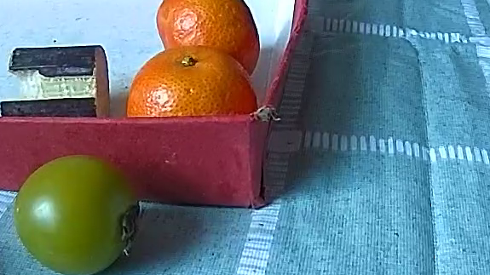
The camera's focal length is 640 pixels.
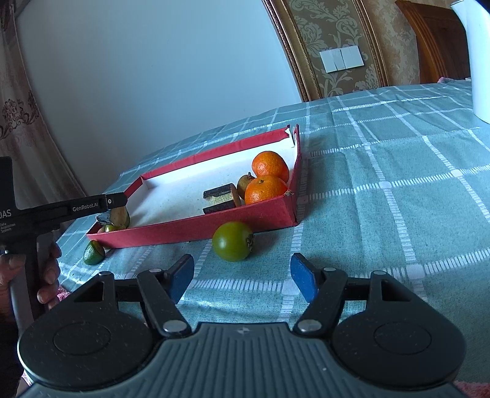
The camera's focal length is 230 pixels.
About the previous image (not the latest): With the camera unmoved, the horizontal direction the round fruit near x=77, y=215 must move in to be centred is right.
